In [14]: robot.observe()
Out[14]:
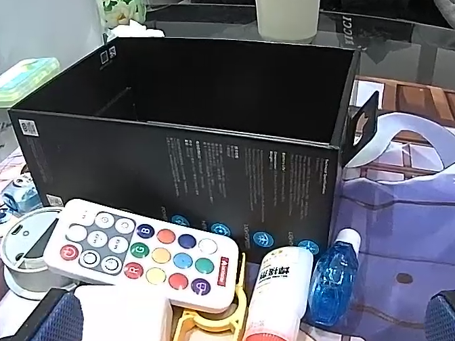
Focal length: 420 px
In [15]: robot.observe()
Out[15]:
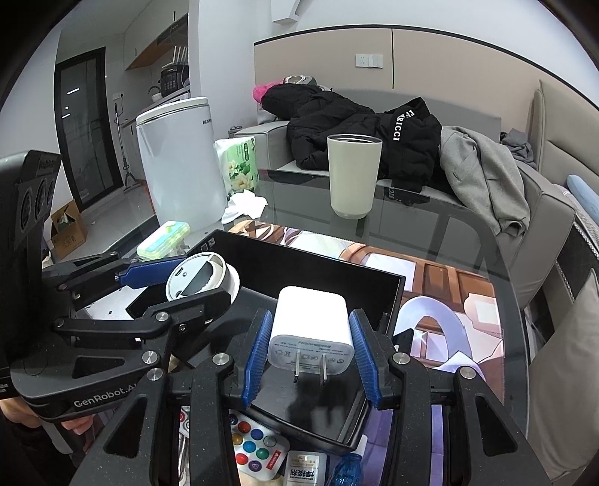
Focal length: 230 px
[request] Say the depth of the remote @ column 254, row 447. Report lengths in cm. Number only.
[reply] 11.2
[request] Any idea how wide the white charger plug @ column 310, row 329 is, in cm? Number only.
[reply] 3.8
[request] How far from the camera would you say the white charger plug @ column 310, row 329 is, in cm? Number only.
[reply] 10.4
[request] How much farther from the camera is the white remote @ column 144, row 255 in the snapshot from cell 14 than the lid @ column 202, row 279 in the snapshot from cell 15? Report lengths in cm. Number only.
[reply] 3.3
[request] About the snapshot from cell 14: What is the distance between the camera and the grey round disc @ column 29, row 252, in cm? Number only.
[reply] 19.2
